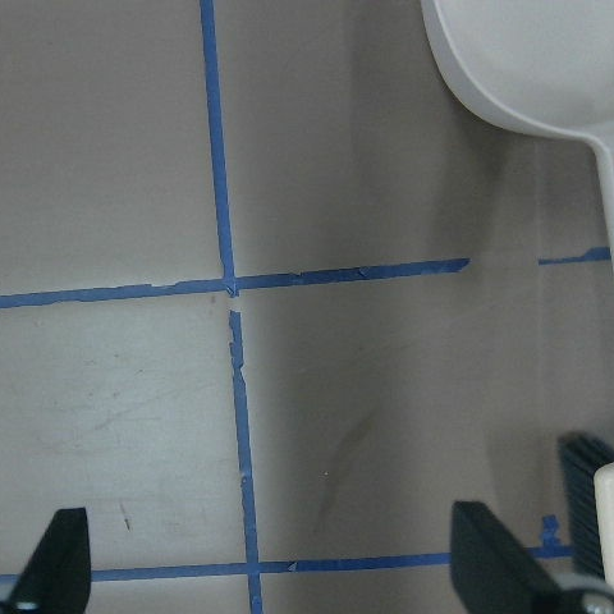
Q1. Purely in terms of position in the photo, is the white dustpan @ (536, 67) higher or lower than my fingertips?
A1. The white dustpan @ (536, 67) is higher in the photo.

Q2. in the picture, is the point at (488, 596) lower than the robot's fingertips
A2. Yes.

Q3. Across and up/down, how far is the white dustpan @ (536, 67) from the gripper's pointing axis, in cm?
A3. It's 22.1 centimeters to the right and 20.6 centimeters up.

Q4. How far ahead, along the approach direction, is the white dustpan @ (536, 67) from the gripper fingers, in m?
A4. 0.295 meters along the approach axis.

